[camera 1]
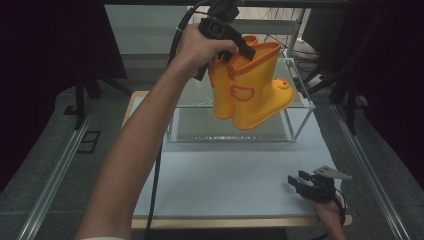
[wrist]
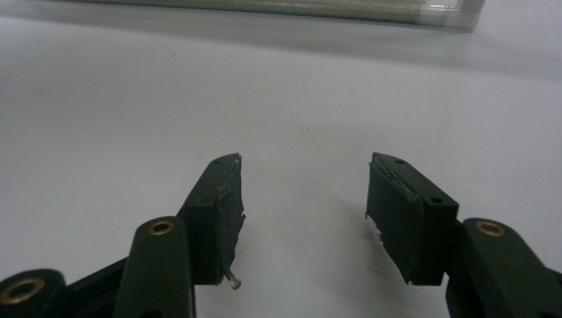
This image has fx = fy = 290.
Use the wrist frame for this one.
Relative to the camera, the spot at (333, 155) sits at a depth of 14.0 cm.
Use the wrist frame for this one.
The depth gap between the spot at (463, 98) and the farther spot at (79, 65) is 8.3 cm.
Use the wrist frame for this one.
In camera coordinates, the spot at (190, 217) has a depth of 7.0 cm.
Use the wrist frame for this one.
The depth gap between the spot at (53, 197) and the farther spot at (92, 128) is 2.9 cm.
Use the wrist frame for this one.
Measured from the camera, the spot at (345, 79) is 17.1 cm away.
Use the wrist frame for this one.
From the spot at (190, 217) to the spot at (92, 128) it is 15.1 cm.
